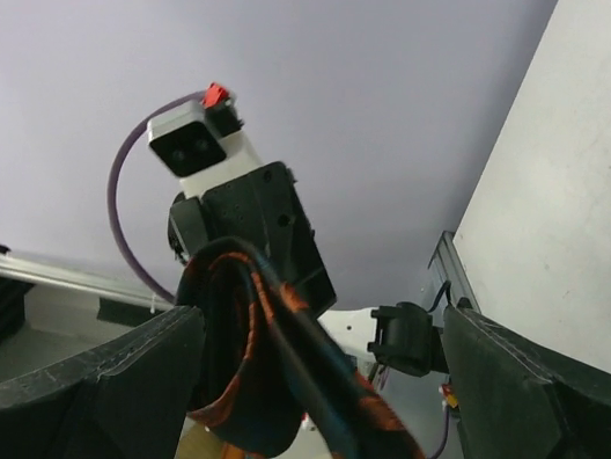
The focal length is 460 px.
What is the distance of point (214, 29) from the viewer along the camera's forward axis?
71.3 centimetres

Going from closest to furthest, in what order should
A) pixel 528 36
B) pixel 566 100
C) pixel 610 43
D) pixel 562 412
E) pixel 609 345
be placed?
1. pixel 562 412
2. pixel 609 345
3. pixel 610 43
4. pixel 566 100
5. pixel 528 36

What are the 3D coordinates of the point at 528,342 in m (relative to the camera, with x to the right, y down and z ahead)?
(0.051, 0.026, 0.102)

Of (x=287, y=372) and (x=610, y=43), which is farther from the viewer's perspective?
(x=610, y=43)

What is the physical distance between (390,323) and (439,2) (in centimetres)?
48.6

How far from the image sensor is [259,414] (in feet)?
0.665

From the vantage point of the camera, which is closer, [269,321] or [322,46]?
[269,321]

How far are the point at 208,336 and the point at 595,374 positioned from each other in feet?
0.558

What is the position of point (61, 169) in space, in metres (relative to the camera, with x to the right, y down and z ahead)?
(-0.445, -0.109, 0.848)

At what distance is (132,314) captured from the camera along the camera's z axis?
1.061 metres

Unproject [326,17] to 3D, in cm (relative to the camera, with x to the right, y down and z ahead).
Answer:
(3.4, -32.9, 71.0)

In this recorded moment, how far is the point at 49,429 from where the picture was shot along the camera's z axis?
0.068m

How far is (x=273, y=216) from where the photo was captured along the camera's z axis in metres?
0.290

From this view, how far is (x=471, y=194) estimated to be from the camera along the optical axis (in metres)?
0.830

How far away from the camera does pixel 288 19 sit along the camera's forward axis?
71.4 centimetres

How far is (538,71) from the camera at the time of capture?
2.138 feet

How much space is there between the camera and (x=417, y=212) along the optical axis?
86.0 centimetres

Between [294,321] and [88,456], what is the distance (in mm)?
123

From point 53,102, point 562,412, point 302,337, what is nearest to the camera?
point 562,412

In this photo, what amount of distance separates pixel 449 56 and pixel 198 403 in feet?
2.263

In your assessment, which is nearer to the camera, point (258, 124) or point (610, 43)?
point (610, 43)

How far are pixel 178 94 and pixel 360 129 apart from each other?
311 millimetres

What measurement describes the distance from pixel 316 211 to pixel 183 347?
75.6 cm
